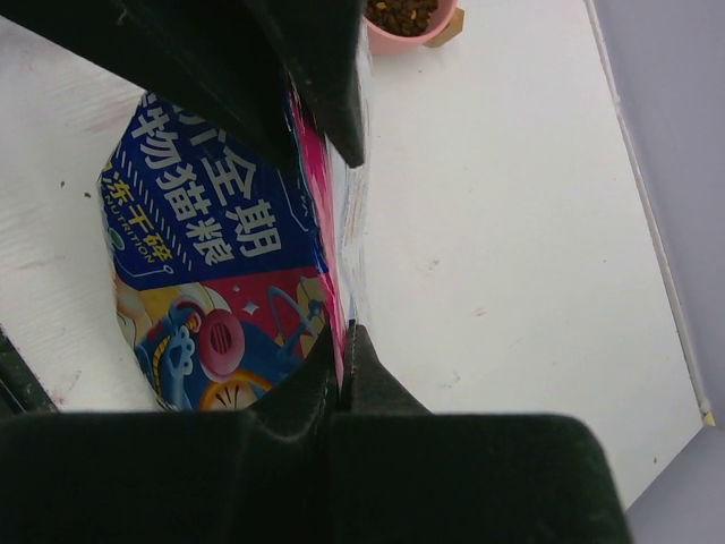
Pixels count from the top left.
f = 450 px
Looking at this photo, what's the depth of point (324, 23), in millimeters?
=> ~70 mm
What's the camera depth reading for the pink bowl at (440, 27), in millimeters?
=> ~408 mm
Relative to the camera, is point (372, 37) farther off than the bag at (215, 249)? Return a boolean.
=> true
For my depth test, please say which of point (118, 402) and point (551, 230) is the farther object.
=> point (551, 230)
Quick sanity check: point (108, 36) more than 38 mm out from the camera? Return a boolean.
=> true
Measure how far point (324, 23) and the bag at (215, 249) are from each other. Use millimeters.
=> ~126 mm
